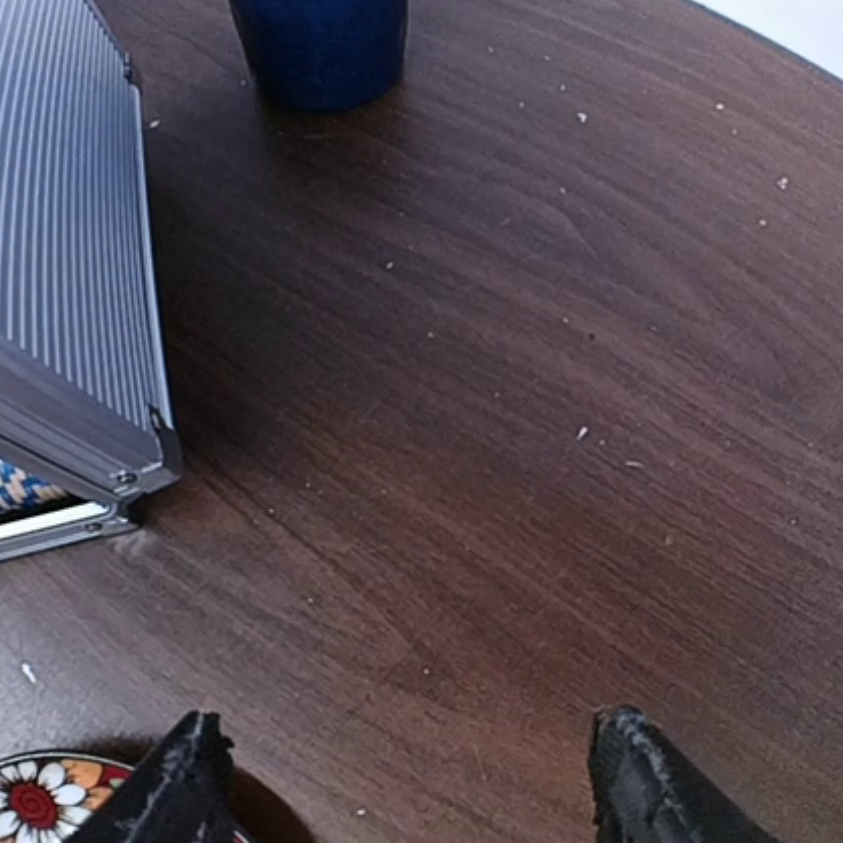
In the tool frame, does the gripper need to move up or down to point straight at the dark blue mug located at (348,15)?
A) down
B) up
B
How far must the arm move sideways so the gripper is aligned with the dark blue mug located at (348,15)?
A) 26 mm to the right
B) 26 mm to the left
B
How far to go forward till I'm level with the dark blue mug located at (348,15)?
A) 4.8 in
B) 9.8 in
B
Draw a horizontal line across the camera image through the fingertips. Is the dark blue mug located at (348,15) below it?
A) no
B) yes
A
